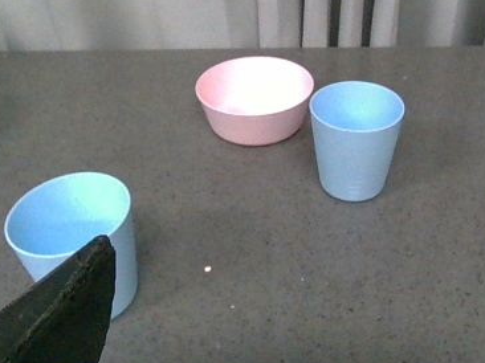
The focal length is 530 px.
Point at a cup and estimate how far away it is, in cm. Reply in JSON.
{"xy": [357, 115], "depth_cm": 46.5}
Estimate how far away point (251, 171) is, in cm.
48.4
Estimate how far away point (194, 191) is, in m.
0.46
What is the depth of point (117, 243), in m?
0.32
